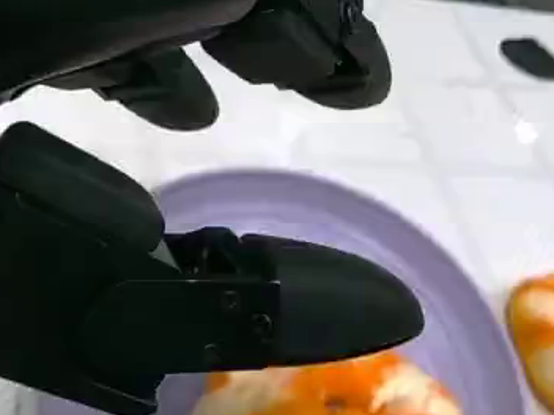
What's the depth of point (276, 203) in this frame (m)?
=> 0.304 metres
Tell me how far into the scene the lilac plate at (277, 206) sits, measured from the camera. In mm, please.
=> 304 millimetres
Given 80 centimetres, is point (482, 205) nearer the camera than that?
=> yes
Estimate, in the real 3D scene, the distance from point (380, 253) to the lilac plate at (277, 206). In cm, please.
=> 5.5 centimetres
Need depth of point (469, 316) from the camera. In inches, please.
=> 11.1 inches
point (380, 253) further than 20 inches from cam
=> no
